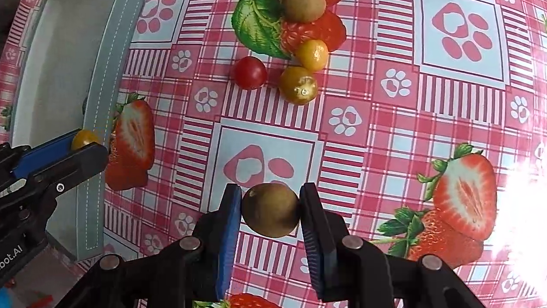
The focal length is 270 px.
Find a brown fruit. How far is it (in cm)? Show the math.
Pixel: (271, 210)
Opposite edges: (269, 182), (271, 238)
Span in pixels = √((271 − 269)² + (238 − 182)²) = 56 px
Real span ≈ 2.4 cm
Distance = focal length × real span / span in pixels = 270 × 2.4 / 56 = 11.6 cm
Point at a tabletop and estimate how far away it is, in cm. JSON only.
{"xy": [364, 98], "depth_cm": 15.8}
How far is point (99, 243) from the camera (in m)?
0.203
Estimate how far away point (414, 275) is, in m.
0.062
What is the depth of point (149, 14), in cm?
21.9
